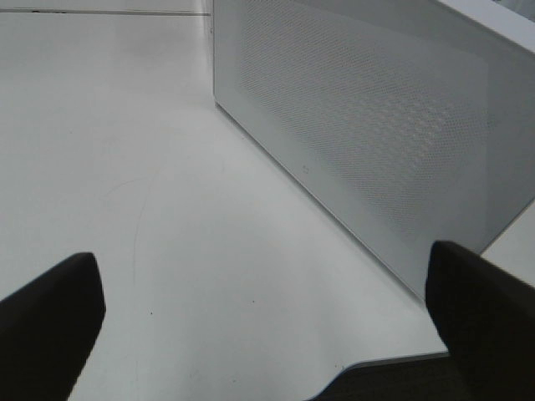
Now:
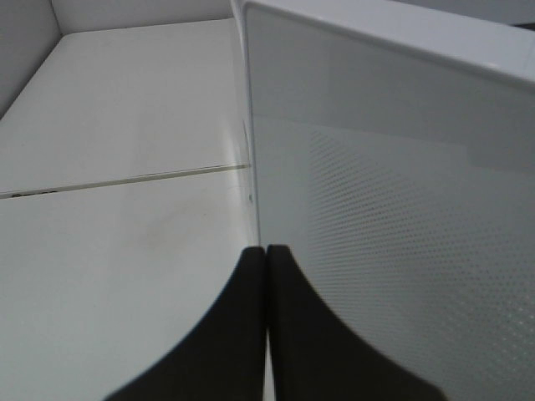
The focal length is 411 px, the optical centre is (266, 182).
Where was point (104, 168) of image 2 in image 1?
[100, 2]
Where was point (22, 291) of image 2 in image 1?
[52, 69]
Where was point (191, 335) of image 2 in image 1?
on the gripper
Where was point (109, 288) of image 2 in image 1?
[114, 74]
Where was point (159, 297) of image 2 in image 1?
[147, 82]
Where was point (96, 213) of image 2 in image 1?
[98, 31]
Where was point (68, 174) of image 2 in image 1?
[71, 2]
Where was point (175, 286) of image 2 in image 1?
[158, 78]
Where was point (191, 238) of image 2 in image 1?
[169, 54]
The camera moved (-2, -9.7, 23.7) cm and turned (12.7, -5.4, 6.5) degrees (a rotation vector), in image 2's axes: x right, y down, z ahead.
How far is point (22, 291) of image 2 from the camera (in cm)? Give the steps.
Match in image 1: (52, 69)
Lens distortion: small
With the camera's turn undone = (52, 69) rotated by (-12.7, 5.4, -6.5) degrees = (99, 186)
Disparity in y = 186 − 291 = -105 px
Pixels from centre = 186 − 182 = 4 px
Depth = (focal length × move down − pixels from centre × move ahead) / disparity = (411 × (-9.7) − 4 × 23.7) / (-105) = (-3986.7 − 94.8) / (-105) = -4081.5 / (-105) = 38.9 cm
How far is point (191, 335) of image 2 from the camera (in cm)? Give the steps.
Match in image 1: it moves with the camera, so can't triangulate
Estimated depth ≈ 7.5 cm
